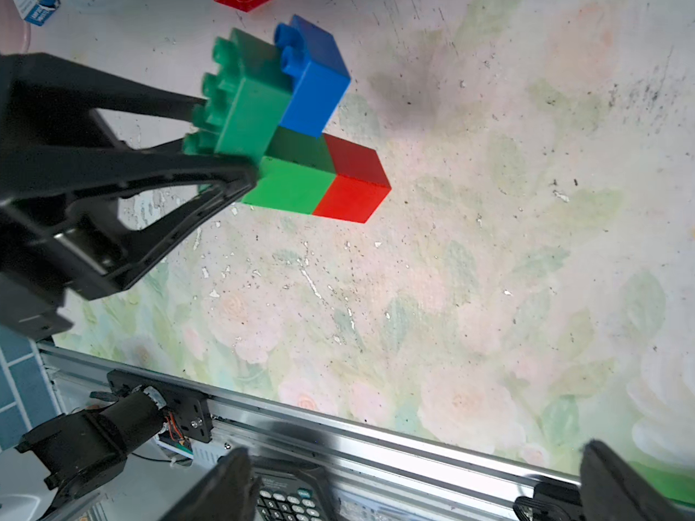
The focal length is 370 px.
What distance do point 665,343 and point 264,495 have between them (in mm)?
452

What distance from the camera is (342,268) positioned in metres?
0.350

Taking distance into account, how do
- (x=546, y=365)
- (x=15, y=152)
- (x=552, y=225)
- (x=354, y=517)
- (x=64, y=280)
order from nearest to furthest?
(x=15, y=152)
(x=64, y=280)
(x=552, y=225)
(x=546, y=365)
(x=354, y=517)

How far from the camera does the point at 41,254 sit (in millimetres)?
163

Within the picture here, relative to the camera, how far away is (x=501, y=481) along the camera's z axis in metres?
0.325

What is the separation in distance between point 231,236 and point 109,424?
29.9 cm

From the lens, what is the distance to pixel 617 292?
23.0cm

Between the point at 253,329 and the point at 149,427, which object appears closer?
the point at 253,329

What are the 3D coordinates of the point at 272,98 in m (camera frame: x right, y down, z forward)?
(-0.028, -0.059, 0.150)

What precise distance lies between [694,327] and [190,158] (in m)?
0.307

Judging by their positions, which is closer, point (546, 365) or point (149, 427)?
point (546, 365)

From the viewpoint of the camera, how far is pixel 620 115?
0.201m

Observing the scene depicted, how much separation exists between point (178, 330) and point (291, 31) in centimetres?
44.4

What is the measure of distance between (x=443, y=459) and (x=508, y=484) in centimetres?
6.2

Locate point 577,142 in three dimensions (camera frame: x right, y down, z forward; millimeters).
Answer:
(151, -72, 218)

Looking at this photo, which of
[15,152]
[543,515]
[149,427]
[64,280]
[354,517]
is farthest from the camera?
[149,427]

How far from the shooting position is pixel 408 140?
279mm

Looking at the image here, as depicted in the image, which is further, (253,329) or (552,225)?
(253,329)

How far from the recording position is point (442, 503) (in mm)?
368

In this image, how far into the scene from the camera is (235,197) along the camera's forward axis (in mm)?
173

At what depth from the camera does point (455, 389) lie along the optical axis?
322 mm

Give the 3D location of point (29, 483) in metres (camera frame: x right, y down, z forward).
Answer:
(-0.314, 0.208, 0.440)

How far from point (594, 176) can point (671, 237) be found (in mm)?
60
